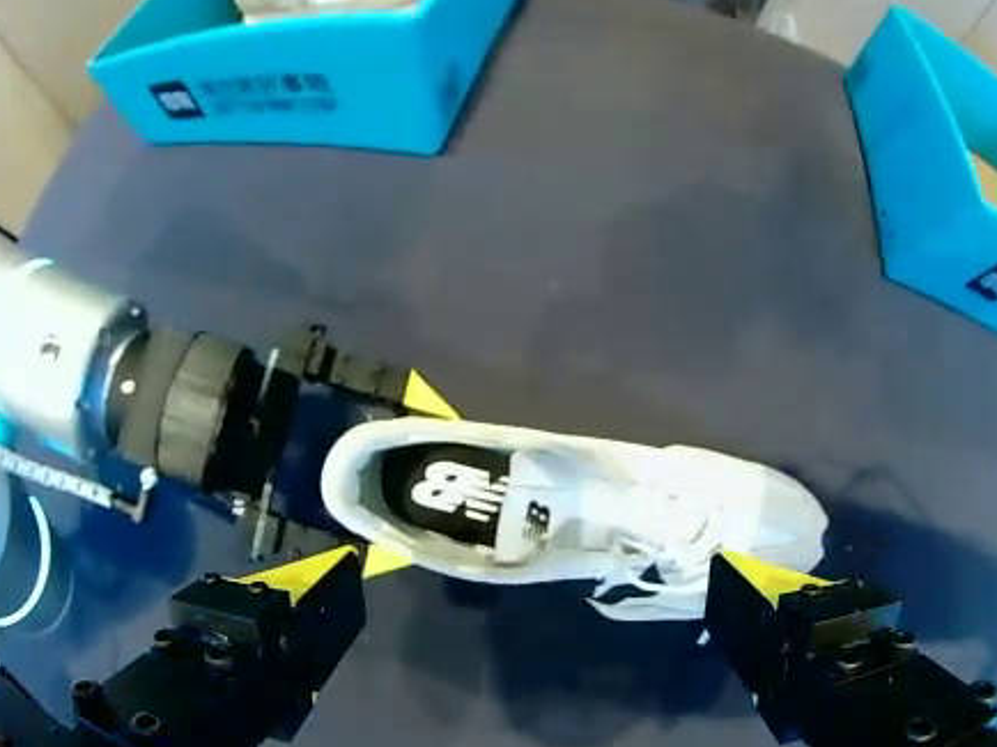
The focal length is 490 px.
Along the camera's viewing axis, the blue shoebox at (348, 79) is 278mm out.
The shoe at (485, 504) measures 70mm across.
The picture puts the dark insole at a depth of 264mm.
